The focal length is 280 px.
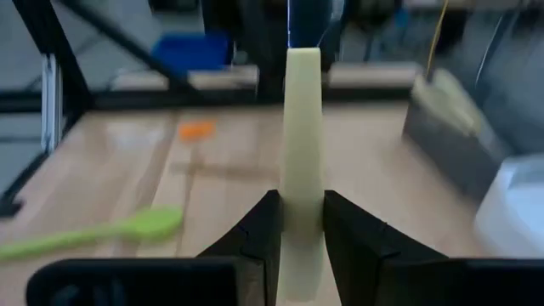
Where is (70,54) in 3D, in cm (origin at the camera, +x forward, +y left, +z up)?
(46.2, 34.5, 17.1)

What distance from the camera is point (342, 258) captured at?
8.0 centimetres

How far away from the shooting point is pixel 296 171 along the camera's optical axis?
100 mm

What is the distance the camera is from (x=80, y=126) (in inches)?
19.01

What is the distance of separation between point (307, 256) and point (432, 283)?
0.07m

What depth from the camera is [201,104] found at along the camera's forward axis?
0.53 metres

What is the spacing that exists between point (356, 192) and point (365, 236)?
0.32 meters

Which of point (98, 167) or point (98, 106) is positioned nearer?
point (98, 167)

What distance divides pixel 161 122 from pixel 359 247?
1.593 feet

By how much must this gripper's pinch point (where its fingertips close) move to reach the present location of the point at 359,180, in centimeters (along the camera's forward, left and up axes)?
(27.9, -11.1, -1.7)

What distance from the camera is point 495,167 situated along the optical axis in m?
0.31

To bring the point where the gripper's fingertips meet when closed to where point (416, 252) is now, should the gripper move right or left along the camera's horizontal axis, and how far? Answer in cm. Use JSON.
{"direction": "right", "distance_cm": 2.1}

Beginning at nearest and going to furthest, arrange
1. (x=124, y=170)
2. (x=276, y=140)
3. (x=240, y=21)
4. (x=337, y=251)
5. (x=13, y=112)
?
(x=337, y=251), (x=240, y=21), (x=124, y=170), (x=276, y=140), (x=13, y=112)

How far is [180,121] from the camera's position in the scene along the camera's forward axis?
49.4 cm

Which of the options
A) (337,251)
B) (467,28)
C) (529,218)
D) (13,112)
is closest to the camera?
(337,251)

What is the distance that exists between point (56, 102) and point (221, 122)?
270mm

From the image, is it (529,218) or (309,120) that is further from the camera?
(529,218)

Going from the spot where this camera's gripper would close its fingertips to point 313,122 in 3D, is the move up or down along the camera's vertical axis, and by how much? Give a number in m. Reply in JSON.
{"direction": "up", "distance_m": 0.030}

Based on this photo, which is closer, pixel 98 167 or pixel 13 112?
pixel 98 167

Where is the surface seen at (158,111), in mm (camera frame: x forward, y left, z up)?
(518, 218, 83)

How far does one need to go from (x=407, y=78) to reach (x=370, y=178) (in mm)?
345

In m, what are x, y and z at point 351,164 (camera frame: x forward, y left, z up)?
(0.415, -0.117, -0.013)

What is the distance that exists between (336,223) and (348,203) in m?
0.01

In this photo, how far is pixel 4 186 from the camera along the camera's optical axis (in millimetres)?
365

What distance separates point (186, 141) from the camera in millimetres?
452

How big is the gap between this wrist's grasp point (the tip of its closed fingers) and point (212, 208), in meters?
0.26

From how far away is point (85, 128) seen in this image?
0.48m
